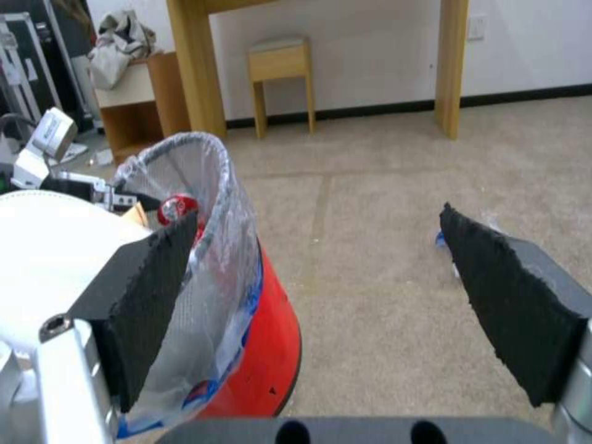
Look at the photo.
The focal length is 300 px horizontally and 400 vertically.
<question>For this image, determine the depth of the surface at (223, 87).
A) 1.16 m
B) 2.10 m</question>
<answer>B</answer>
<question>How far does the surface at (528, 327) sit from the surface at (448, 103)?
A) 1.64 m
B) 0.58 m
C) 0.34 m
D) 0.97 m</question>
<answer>A</answer>
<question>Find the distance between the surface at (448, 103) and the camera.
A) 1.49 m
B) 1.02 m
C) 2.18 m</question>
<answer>A</answer>
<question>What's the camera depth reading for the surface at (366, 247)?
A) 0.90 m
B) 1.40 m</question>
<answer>A</answer>
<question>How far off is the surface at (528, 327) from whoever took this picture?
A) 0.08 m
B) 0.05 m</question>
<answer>A</answer>
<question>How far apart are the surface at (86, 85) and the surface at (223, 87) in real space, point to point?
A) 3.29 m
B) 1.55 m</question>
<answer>B</answer>
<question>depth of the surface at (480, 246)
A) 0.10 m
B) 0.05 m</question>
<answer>A</answer>
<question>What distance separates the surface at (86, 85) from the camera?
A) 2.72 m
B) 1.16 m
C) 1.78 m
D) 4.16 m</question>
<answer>A</answer>
